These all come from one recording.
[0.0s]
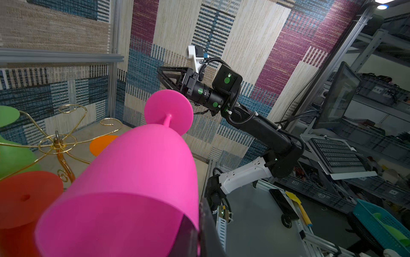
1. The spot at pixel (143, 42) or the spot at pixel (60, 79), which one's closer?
the spot at pixel (60, 79)
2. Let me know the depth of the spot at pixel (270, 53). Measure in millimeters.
654 mm
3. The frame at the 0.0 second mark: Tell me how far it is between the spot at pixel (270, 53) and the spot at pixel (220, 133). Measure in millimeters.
450 mm
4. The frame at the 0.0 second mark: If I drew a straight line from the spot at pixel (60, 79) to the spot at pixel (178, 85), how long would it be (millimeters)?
604 mm
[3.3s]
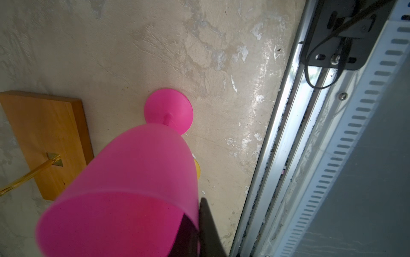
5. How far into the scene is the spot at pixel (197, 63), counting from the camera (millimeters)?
196 mm
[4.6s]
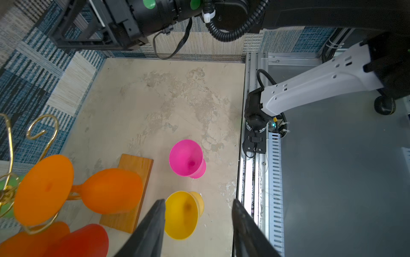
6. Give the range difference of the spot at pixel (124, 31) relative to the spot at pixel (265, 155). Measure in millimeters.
-298 mm
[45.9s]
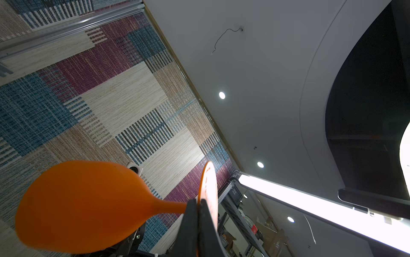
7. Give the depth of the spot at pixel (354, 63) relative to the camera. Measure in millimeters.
1162 mm
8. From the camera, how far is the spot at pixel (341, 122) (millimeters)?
1614 mm
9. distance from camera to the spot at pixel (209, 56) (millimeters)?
2065 mm
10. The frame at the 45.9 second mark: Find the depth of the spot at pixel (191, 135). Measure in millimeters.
789 mm
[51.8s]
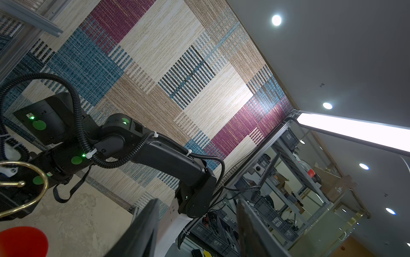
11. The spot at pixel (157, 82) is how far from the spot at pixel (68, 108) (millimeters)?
430 mm
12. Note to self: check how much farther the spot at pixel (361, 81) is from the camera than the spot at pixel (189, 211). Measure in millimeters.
1199 mm
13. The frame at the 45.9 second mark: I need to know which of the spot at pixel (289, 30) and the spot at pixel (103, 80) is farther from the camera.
the spot at pixel (289, 30)
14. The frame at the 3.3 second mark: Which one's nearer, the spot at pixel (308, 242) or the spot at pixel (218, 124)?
the spot at pixel (218, 124)
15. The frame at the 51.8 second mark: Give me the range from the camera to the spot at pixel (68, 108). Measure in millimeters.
227 mm
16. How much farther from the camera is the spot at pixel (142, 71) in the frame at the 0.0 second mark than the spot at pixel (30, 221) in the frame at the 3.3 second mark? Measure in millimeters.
446 mm
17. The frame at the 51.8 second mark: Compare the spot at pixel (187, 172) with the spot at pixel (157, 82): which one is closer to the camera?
the spot at pixel (187, 172)
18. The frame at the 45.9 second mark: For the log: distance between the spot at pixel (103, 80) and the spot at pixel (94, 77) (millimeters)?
34 mm
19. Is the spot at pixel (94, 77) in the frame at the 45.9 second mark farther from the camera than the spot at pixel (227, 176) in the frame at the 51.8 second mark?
no
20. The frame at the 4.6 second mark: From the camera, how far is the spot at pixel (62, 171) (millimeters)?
183 mm
